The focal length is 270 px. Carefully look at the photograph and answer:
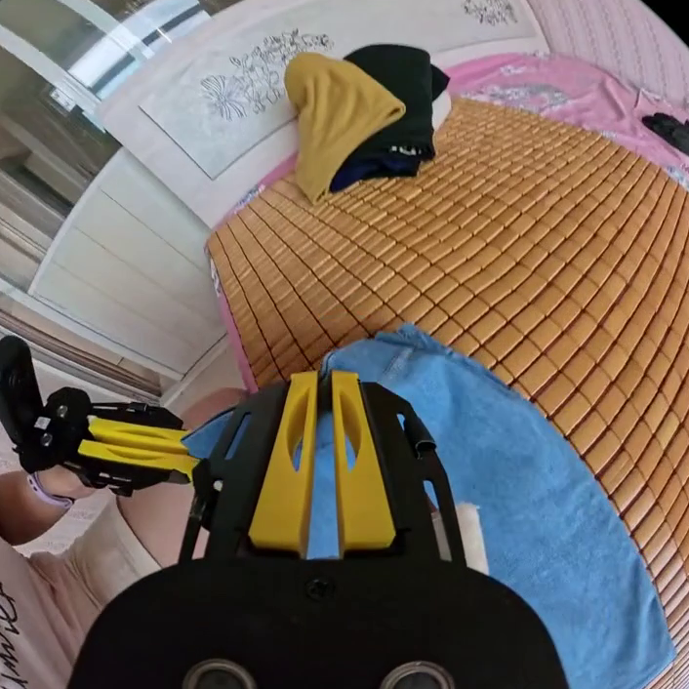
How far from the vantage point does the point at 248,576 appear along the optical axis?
1.56 inches

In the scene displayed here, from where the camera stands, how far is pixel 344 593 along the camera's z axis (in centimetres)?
3.9

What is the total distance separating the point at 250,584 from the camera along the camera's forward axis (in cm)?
3.8

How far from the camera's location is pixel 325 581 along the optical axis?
0.041 m

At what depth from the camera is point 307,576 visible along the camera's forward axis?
0.136 feet
